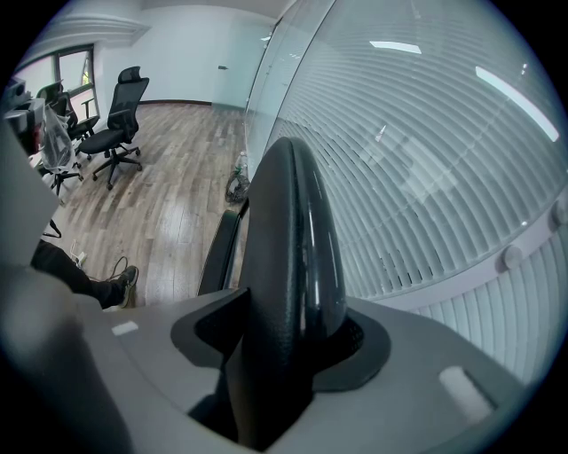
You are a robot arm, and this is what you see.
Give the depth of the spot at pixel (x=224, y=178) relative to the camera.
1463 mm
Give the depth of the spot at pixel (x=221, y=208) relative to the camera.
1213 mm
Give the depth of the spot at pixel (x=401, y=185) relative to the camera.
206 mm
Give the depth of the spot at pixel (x=375, y=218) relative to the camera.
268 mm
Give the depth of the spot at pixel (x=192, y=271) relative to the camera.
826 mm
Give the depth of the spot at pixel (x=324, y=263) relative to the camera.
68 mm
From the camera, how far is the spot at pixel (x=400, y=290)?
203 mm
Determine the distance from the spot at pixel (x=324, y=263) to the spot at pixel (x=400, y=290).
278 mm
